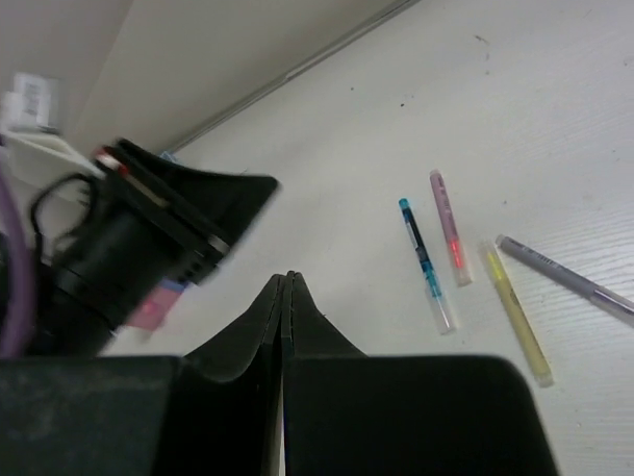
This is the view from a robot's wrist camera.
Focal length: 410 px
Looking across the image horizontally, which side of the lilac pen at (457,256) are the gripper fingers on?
left

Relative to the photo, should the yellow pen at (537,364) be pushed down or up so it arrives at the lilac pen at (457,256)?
up

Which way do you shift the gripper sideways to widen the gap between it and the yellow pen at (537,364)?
left

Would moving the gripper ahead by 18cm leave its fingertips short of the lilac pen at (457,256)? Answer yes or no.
no

